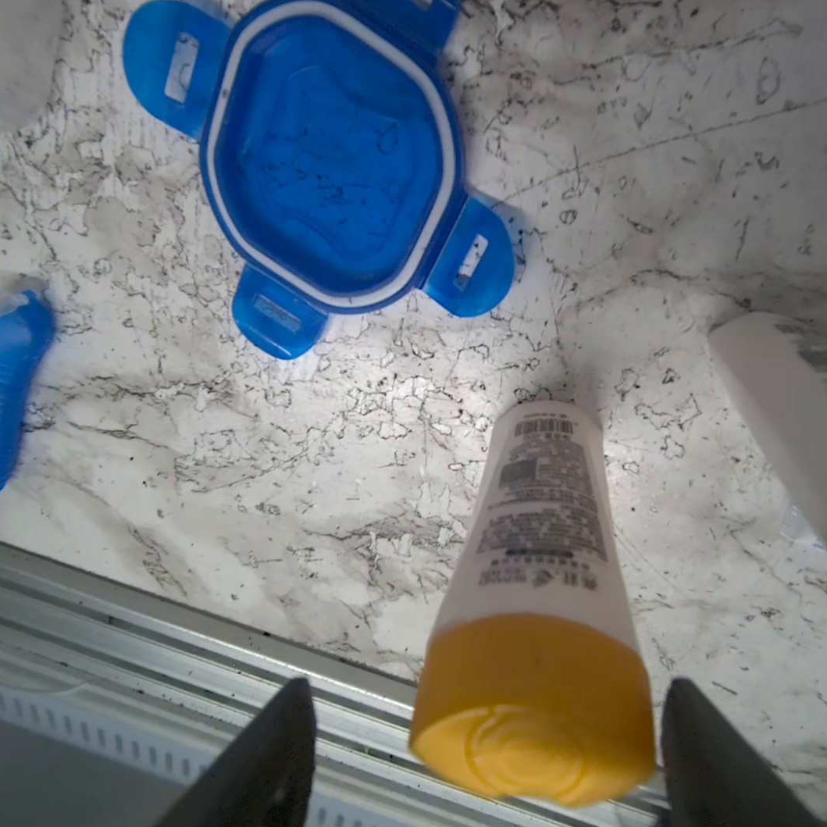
Prompt: How do I reposition the tool tip sideways and up or down so it's aimed at the white bottle at (531, 514)? Give it in inches.
Response: right: 0.3, then up: 0.5

Prompt: Along the approach axis only, how far from the fingertips to the white bottle at (531, 514)? Give it in inches.
Response: 1.6

